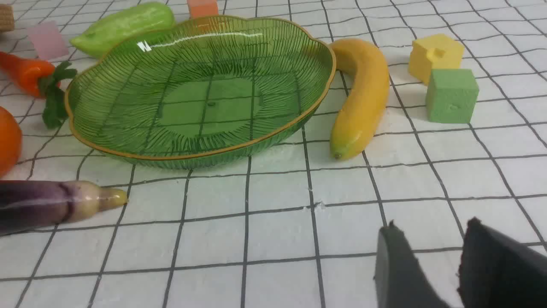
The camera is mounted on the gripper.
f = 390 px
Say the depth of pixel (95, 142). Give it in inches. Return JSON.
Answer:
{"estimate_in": 13.3}
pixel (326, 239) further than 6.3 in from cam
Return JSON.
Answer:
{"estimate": true}
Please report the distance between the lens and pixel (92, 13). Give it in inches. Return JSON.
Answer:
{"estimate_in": 24.6}
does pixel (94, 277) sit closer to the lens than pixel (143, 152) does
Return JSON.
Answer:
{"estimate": true}
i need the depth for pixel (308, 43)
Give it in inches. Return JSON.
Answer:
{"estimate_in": 16.5}
